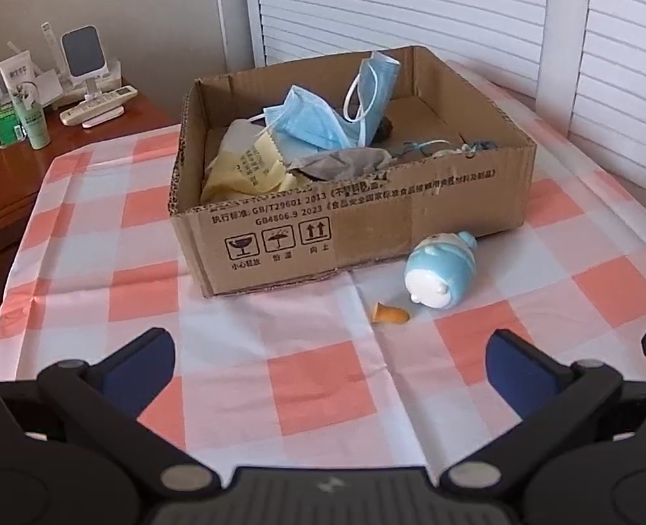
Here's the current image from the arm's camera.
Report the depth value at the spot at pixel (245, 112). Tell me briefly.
The depth is 506 mm.

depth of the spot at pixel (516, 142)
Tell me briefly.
I'd say 337 mm.

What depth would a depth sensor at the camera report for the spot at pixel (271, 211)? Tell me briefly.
Roughly 302 mm.

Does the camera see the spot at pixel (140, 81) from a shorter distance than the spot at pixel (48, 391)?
nope

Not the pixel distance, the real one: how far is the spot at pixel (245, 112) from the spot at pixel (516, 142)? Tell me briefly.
It's about 293 mm.

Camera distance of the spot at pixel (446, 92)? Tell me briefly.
It's 452 mm away.

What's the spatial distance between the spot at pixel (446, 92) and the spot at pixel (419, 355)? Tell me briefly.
Best guess: 281 mm.

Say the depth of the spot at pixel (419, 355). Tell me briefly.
Somewhere near 296 mm.

